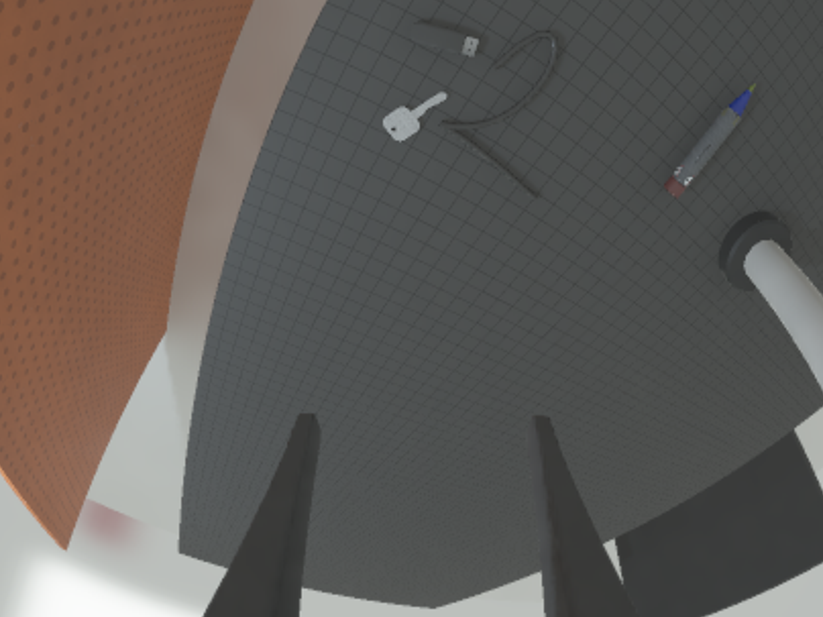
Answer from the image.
The marker, left of the hand or right of it?
A) left
B) right
B
gripper axis vs the key: inside 20 millimeters?
A) Yes
B) No
B
How far should you strafe to line up with the spot at pixel [280, 225]?
A) right by 129 millimeters
B) left by 129 millimeters
B
Relative to the gripper, how far over to the left or right is the spot at pixel [642, 74]?
A) left by 164 millimeters
B) right by 164 millimeters
B
After a 520 millimeters push forward along its pointing axis, is the end effector still shy of the marker?
A) Yes
B) No
B
What is the projected distance from the fingertips to the key along the approach direction?
A) 245 millimeters
B) 478 millimeters
A
